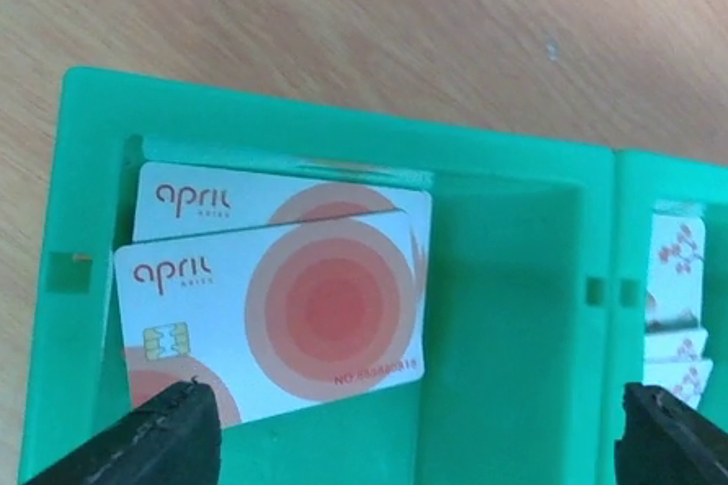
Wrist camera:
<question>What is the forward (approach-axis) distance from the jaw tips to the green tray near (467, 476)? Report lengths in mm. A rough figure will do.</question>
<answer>Looking down the gripper's axis, the fingertips are behind the green tray near (467, 476) by 60 mm.</answer>
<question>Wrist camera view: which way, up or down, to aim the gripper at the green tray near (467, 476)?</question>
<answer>Seen from the hand camera, aiming at the green tray near (467, 476) calls for a shift down.</answer>
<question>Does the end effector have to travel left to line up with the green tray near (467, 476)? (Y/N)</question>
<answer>N</answer>
